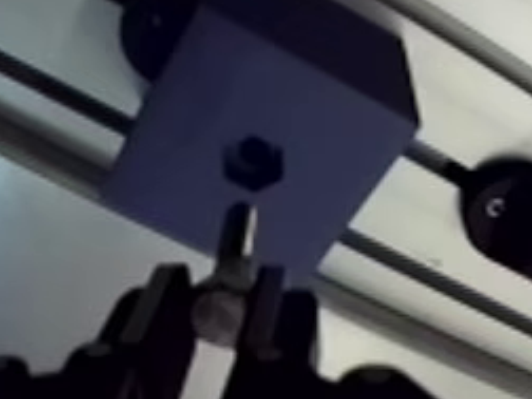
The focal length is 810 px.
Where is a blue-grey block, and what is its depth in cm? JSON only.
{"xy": [283, 72], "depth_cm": 23.0}
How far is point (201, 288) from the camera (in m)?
0.174
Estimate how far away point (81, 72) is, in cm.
29.9
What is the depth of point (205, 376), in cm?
37.8
